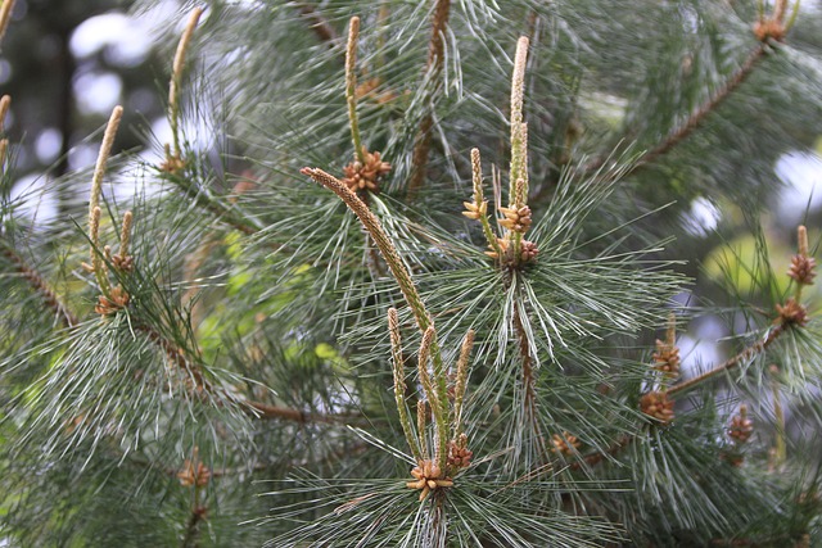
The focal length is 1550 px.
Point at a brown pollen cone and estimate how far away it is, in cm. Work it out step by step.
Position in the image: (428, 479)
Endpoints: (409, 481), (452, 481)
Apparent span = 452 - 409 = 43 px
Actual span ≈ 3.8 cm
Depth = focal length * actual span / apparent span = 1550 * 3.8 / 43 = 137.0 cm
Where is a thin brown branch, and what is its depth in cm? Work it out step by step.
Position in the image: (690, 385)
Endpoints: (569, 467), (785, 324)
Apparent span = sqrt((785 - 569)^2 + (467 - 324)^2) = 259 px
Actual span ≈ 28.1 cm
Depth = focal length * actual span / apparent span = 1550 * 28.1 / 259 = 168.2 cm
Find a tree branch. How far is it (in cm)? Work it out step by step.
Position in the image: (225, 395)
Endpoints: (135, 326), (348, 421)
Apparent span = sqrt((348 - 135)^2 + (421 - 326)^2) = 233 px
Actual span ≈ 24.3 cm
Depth = focal length * actual span / apparent span = 1550 * 24.3 / 233 = 161.7 cm
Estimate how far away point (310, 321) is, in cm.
174.2
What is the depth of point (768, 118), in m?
1.95
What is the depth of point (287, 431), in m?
1.80
